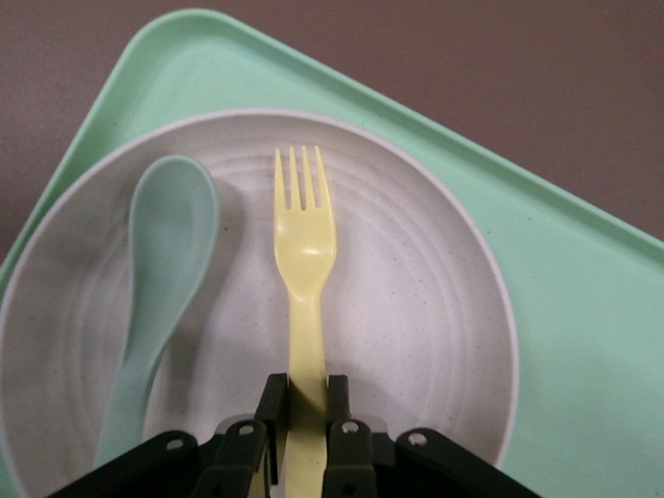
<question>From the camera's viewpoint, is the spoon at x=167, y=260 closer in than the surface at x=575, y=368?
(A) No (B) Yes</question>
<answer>B</answer>
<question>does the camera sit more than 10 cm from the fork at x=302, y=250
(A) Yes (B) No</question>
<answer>A</answer>
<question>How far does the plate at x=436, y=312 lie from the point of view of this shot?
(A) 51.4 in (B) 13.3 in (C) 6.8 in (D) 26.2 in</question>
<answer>C</answer>
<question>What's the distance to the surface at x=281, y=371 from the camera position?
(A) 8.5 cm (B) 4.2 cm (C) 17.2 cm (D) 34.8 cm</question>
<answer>C</answer>
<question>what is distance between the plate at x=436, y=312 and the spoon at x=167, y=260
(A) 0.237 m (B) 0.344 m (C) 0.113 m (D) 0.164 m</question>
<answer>C</answer>
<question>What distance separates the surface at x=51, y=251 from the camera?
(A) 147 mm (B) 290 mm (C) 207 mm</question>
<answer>A</answer>
